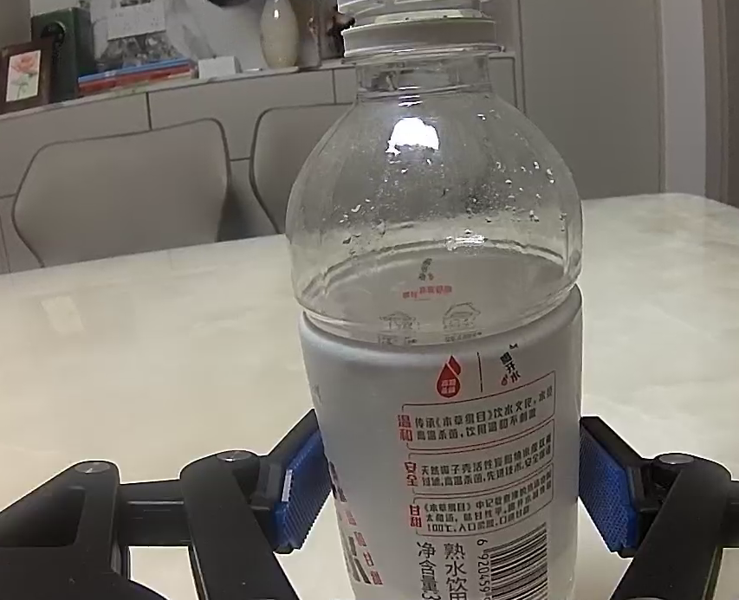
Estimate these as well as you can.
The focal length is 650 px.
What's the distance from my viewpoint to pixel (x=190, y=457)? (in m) around 0.294 metres
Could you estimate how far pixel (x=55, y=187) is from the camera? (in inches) around 45.1 inches
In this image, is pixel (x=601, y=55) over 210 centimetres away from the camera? no
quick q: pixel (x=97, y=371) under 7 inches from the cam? no
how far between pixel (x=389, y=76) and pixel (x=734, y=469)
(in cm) around 21.7 centimetres
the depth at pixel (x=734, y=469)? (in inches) around 9.0 inches
